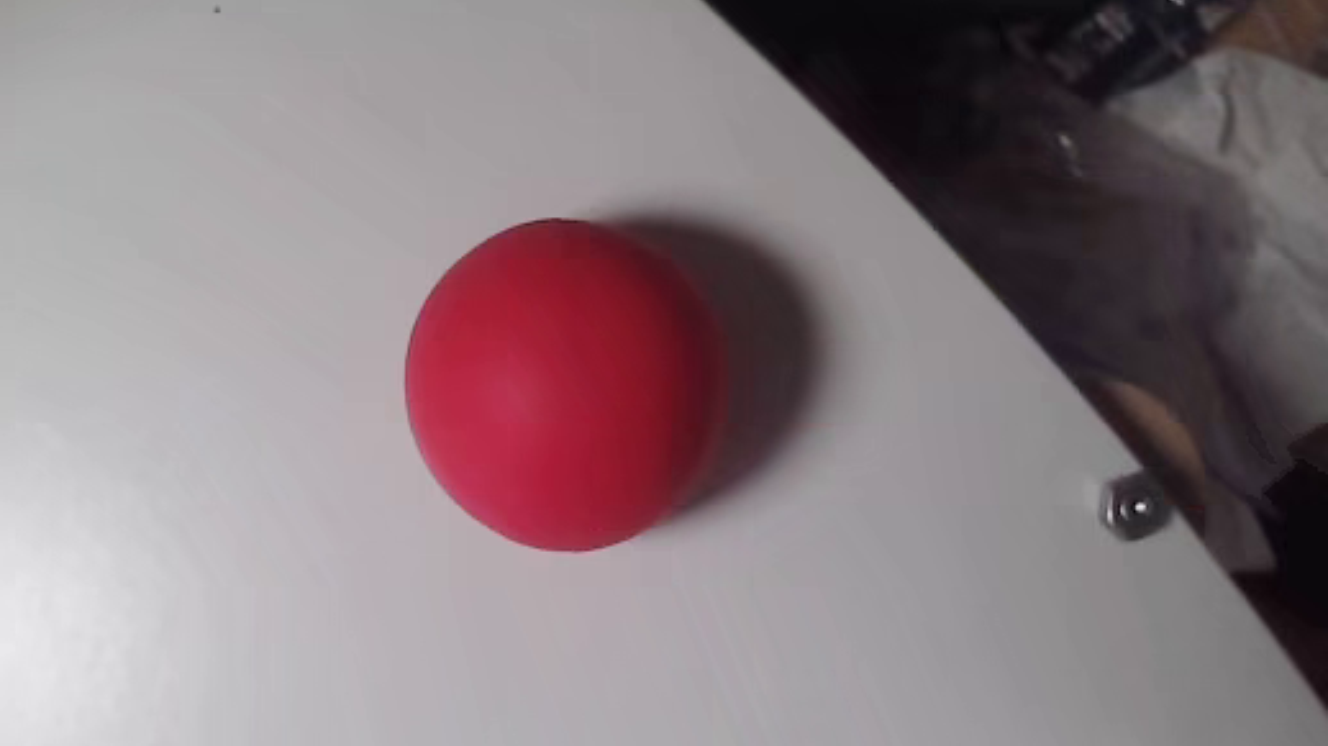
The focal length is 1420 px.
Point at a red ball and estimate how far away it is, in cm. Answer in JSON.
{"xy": [567, 352], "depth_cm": 23.0}
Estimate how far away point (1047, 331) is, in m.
0.408
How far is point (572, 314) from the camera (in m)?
0.230
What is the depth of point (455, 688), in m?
0.291
